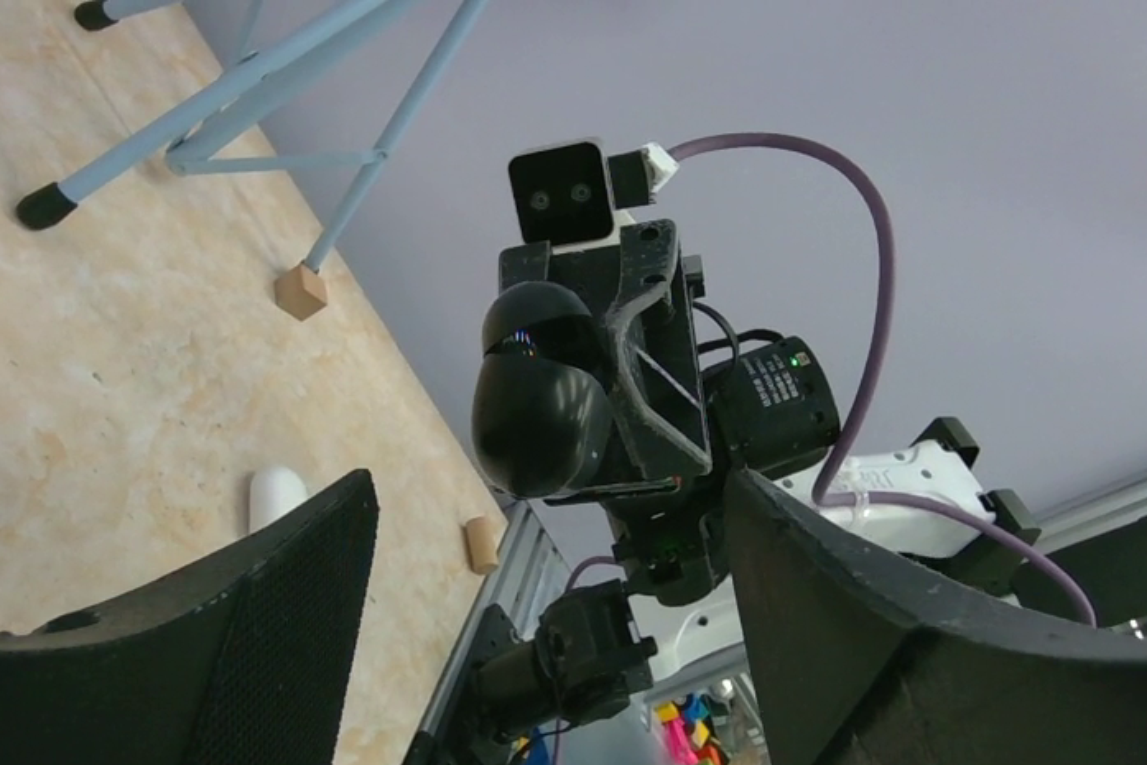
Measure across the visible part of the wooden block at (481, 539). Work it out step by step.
Actual span ≈ 5.6 cm
Edge pixels: (478, 517), (487, 573)
Span in pixels = √((487 - 478)² + (573 - 517)²) = 57 px
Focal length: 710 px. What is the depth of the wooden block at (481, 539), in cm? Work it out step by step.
Depth = focal length · actual span / span in pixels = 710 · 5.6 / 57 = 69.8 cm
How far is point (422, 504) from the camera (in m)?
0.652
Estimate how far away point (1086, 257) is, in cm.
71.3
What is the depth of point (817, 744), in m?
0.099
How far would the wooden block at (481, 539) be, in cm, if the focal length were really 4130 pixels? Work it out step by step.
Depth = focal length · actual span / span in pixels = 4130 · 5.6 / 57 = 405.8 cm
